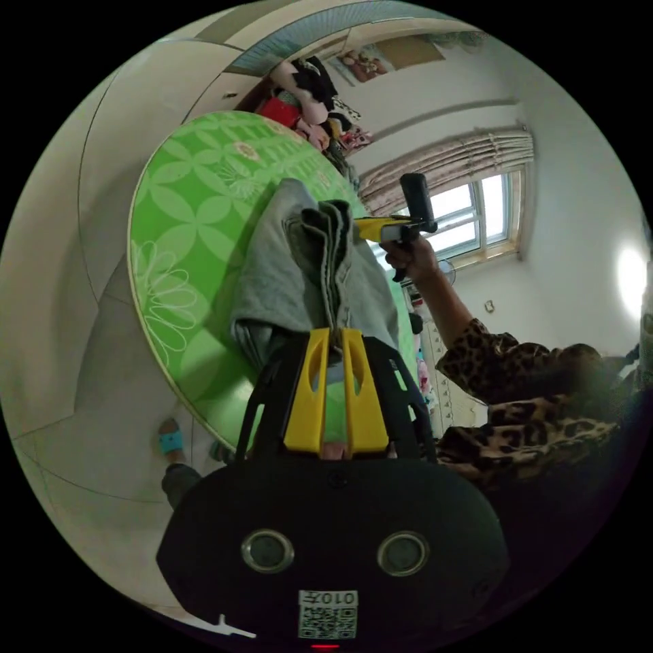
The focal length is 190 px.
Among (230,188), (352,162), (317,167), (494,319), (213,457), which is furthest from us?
(494,319)

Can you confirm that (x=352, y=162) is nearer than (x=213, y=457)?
No

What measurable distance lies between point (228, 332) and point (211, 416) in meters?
0.081

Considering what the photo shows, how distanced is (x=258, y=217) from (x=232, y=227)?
0.194 feet

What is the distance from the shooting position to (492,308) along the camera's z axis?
249.1 centimetres

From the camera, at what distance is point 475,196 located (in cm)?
186.9

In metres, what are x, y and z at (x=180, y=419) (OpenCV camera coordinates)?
(-0.769, 0.448, 0.760)

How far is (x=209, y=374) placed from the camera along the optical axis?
15.0cm

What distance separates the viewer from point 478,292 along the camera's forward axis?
2.682 meters

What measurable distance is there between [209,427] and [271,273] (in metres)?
0.158

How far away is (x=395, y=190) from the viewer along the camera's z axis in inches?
66.38

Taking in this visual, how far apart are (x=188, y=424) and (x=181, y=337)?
101.8 centimetres

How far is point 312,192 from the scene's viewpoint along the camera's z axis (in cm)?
41.8

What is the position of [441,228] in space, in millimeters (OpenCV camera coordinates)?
(1813, -1675, 2518)

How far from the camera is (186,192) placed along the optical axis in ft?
0.490

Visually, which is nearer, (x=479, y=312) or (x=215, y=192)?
(x=215, y=192)

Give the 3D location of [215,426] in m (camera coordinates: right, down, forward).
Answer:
(-0.099, 0.082, 0.139)

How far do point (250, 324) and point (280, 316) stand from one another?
2.9 centimetres

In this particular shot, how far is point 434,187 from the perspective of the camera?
1.618 meters

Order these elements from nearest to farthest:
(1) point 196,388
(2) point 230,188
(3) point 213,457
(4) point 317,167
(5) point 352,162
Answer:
(1) point 196,388
(2) point 230,188
(4) point 317,167
(3) point 213,457
(5) point 352,162

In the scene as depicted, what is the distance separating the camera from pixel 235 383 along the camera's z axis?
0.551 feet

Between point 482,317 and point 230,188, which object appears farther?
point 482,317

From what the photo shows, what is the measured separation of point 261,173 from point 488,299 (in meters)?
3.643
